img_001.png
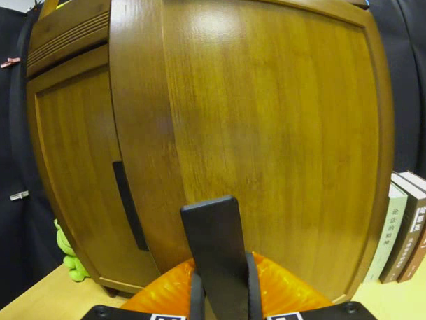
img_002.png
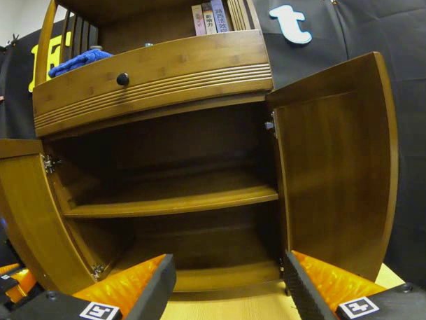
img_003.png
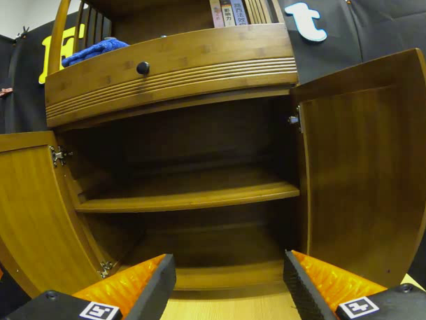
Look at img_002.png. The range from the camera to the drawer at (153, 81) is 39.5 centimeters.
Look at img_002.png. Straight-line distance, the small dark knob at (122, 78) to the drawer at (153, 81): 6.3 centimeters.
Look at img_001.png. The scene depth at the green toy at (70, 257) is 49.2 centimeters.
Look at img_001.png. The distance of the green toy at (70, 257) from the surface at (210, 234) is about 62.4 centimeters.
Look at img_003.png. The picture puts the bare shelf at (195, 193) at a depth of 50.8 centimeters.
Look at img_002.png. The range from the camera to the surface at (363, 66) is 13.5 centimeters.
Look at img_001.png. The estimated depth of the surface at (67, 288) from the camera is 45.2 centimeters.
